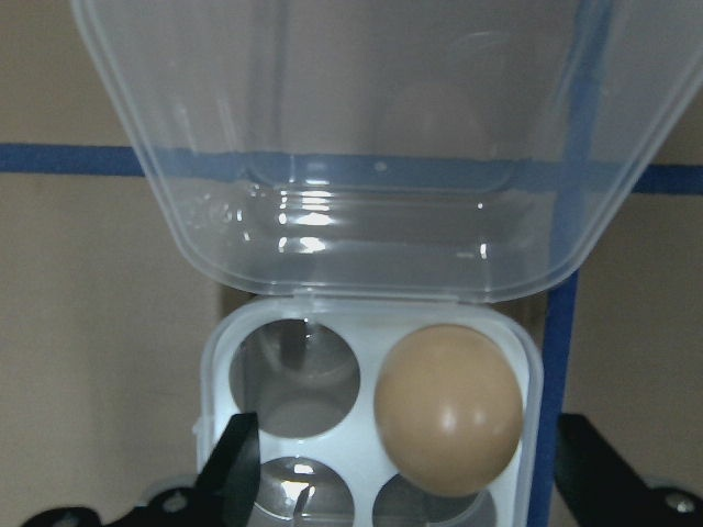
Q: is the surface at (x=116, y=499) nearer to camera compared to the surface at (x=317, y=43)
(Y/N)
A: N.
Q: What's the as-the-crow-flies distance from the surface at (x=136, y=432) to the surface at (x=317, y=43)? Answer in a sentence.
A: The segment joining the surface at (x=136, y=432) and the surface at (x=317, y=43) has a length of 6.1 in.
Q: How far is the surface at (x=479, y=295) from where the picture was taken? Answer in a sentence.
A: The estimated depth of the surface at (x=479, y=295) from the camera is 7.0 in.
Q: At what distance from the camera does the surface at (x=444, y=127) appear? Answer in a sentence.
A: The estimated depth of the surface at (x=444, y=127) from the camera is 6.7 in.
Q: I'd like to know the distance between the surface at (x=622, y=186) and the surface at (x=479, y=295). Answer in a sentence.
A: The surface at (x=479, y=295) lies at a distance from the surface at (x=622, y=186) of about 2.4 in.
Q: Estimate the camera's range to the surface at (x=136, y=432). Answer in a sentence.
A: From the look of it, the surface at (x=136, y=432) is 7.5 in from the camera.
